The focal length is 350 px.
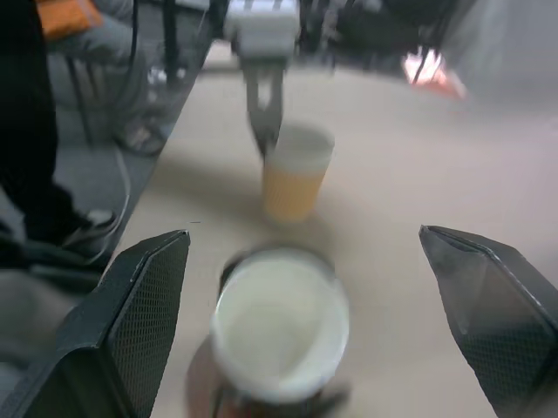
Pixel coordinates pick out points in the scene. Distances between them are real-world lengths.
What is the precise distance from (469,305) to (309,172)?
245 mm

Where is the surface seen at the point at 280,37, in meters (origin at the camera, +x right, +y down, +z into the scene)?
(0.002, -0.111, 0.219)

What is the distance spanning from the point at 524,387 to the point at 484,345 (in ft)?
0.036

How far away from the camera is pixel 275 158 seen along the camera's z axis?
1.012 ft

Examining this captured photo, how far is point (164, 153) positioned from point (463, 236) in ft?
1.251

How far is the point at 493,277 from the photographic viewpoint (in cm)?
7.0

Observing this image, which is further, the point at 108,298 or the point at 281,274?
the point at 281,274

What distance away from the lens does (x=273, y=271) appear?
0.199 meters

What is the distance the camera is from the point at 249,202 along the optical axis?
37.8 cm

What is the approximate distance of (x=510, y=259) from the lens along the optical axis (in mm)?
71

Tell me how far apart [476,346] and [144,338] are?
71mm

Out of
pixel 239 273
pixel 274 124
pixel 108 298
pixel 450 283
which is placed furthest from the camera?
pixel 274 124

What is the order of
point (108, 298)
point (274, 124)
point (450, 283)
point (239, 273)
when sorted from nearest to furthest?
point (108, 298) < point (450, 283) < point (239, 273) < point (274, 124)

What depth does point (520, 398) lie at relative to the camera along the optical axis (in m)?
0.064

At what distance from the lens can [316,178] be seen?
32.8cm

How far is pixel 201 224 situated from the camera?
0.347 m

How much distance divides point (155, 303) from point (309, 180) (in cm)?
25.9

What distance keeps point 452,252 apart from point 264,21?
0.187 meters

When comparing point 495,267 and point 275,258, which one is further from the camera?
point 275,258

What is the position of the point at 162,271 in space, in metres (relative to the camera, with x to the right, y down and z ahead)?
(-0.026, 0.014, 0.080)

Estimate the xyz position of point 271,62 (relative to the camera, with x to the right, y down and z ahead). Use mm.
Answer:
(-4, -107, 248)

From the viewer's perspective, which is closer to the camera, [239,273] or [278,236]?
[239,273]

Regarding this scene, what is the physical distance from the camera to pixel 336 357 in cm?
17.7
